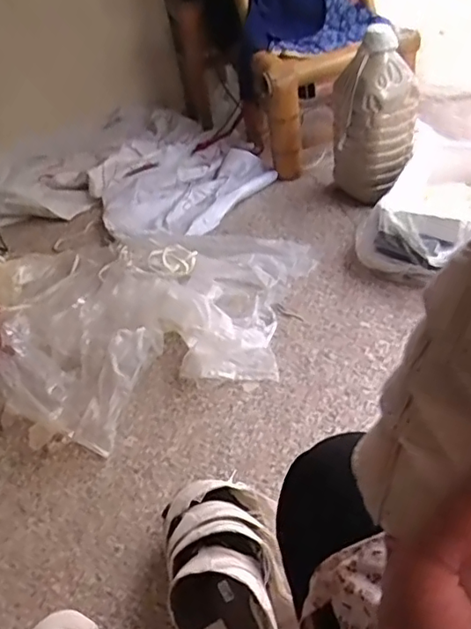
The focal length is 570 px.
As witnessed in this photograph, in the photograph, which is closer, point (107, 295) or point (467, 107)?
point (107, 295)

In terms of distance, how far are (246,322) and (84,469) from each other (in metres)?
0.451

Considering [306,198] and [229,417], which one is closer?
[229,417]

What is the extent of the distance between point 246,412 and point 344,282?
442 millimetres

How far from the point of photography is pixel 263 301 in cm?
131.2

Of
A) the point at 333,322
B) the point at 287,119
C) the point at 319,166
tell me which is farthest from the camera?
the point at 319,166

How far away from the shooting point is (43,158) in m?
2.267

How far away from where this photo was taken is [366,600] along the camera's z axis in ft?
1.156

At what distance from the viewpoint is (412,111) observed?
1520mm

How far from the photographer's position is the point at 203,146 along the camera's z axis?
1.967 m

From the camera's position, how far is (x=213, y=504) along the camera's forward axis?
781 millimetres

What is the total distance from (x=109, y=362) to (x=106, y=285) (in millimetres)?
270

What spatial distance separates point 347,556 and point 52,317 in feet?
3.603

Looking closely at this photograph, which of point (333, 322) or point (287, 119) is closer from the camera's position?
point (333, 322)

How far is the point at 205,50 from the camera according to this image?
202.9cm

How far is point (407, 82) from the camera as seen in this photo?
4.782 ft

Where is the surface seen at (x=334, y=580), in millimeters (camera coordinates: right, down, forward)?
(67, 181, 374)

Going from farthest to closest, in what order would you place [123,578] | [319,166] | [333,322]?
[319,166], [333,322], [123,578]

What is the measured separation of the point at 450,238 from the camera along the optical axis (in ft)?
4.034

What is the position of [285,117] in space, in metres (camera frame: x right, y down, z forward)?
(0.145, -0.563, 1.656)

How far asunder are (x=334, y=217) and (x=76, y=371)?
0.837 meters

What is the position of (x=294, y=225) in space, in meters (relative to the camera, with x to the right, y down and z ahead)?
(0.168, -0.252, 1.612)

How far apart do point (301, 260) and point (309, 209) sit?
0.302 m
